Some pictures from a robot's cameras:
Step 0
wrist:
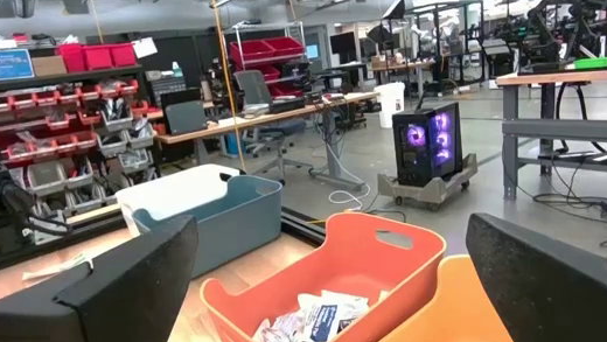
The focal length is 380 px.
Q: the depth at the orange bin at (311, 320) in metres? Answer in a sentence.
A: Along the camera's viewing axis, the orange bin at (311, 320) is 0.35 m out.
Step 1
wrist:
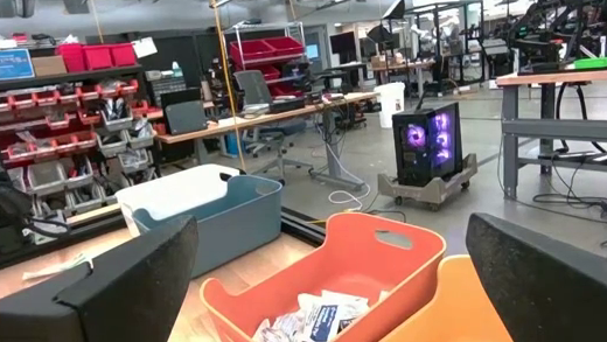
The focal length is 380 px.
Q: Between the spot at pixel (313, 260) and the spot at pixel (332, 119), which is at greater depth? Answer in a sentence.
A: Measured from the camera, the farther of the spot at pixel (313, 260) and the spot at pixel (332, 119) is the spot at pixel (332, 119).
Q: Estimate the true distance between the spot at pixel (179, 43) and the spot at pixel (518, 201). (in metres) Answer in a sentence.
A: The distance from the spot at pixel (179, 43) to the spot at pixel (518, 201) is 3.21 m.
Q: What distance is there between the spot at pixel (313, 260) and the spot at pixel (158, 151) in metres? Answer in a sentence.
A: The distance separating the spot at pixel (313, 260) and the spot at pixel (158, 151) is roughly 1.85 m.
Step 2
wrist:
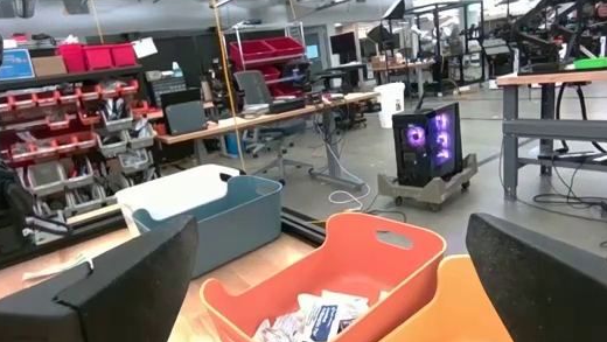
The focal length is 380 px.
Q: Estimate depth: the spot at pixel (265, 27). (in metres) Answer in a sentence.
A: The distance between the camera and the spot at pixel (265, 27) comes out to 4.71 m.
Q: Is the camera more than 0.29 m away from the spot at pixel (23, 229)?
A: yes
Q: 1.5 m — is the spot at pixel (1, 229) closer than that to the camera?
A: yes
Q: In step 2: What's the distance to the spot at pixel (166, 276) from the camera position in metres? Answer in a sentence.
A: The camera sees the spot at pixel (166, 276) at a depth of 0.09 m.
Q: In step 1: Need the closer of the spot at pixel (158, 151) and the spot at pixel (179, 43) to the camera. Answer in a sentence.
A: Between the spot at pixel (158, 151) and the spot at pixel (179, 43), the one that comes first in depth is the spot at pixel (158, 151).
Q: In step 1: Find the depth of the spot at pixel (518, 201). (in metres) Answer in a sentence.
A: From where the picture was taken, the spot at pixel (518, 201) is about 2.36 m away.
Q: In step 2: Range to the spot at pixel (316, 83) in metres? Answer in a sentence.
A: The estimated depth of the spot at pixel (316, 83) from the camera is 4.02 m.
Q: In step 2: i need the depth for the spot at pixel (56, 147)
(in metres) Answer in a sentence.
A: The spot at pixel (56, 147) appears at a camera distance of 1.80 m.
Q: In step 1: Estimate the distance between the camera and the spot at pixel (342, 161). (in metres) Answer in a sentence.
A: The spot at pixel (342, 161) lies at roughly 3.66 m from the camera.
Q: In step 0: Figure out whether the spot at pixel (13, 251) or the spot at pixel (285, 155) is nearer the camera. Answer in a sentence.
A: Of the spot at pixel (285, 155) and the spot at pixel (13, 251), the shallower in depth is the spot at pixel (13, 251).
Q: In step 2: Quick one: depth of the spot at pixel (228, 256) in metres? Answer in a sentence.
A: The spot at pixel (228, 256) has a depth from the camera of 0.52 m.
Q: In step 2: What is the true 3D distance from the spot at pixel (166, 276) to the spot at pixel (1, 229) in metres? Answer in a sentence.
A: The 3D distance between the spot at pixel (166, 276) and the spot at pixel (1, 229) comes to 0.72 m.
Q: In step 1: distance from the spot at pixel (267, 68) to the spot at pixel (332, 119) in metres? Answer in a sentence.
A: The straight-line distance between the spot at pixel (267, 68) and the spot at pixel (332, 119) is 0.83 m.
